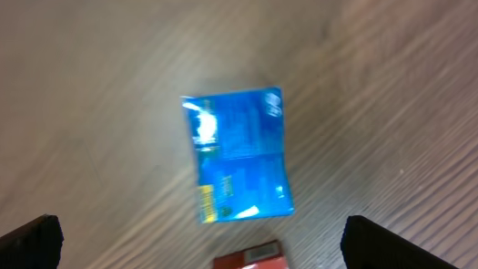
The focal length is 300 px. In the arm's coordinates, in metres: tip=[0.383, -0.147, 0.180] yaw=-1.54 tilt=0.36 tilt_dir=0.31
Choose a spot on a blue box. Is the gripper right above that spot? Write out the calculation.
Blue box: at (235, 119)
Where the gripper would land: (217, 148)
Gap right in the picture ≈ 0.015 m
Gap up in the picture ≈ 0.025 m
Picture right, in the arm's axes = (cos(yaw), sin(yaw)) = (cos(-1.54), sin(-1.54)) = (0.031, -1.000)
Picture up, in the arm's axes = (-sin(yaw), cos(yaw)) = (1.000, 0.031)
Move = gap right · picture right + gap up · picture up = 0.015 · (0.031, -1.000) + 0.025 · (1.000, 0.031) = (0.025, -0.014) m
Target = tip + move = (0.383, -0.147) + (0.025, -0.014) = (0.408, -0.161) m
Distance to move = √(0.025² + (-0.014)²) = 0.029 m
Lined up (within 0.02 m)? 0.029 ≥ 0.02, so no
